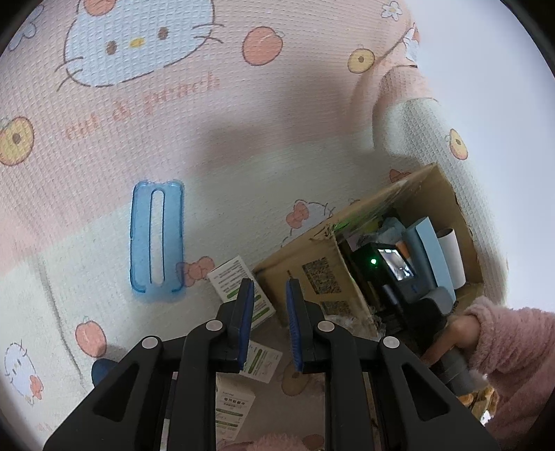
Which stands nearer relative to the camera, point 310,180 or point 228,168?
point 228,168

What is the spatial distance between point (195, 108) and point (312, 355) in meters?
0.321

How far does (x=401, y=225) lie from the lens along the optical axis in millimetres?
345

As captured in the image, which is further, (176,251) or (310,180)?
(310,180)

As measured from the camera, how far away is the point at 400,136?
34.5 centimetres

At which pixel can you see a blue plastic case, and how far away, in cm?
[156,238], 27.0 cm

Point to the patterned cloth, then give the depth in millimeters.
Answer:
(242,120), 319 millimeters

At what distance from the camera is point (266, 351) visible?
9.33 inches

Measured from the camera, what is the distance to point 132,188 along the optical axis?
0.272m

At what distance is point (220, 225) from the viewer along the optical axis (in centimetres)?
31.3

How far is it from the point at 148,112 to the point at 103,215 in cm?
16.3

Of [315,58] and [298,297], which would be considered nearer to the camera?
[298,297]

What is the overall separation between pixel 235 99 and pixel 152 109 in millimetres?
127

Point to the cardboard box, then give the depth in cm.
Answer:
(322, 273), 15.9 cm

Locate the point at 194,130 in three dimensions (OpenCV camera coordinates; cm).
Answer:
(-12.5, -14.4, 28.6)

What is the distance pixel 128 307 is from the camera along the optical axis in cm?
22.5

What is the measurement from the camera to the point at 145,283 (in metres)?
0.246

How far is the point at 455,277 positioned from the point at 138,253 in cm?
50.5

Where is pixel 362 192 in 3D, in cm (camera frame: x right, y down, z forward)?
(18.8, -7.4, 44.6)

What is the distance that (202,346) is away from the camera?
0.070 meters
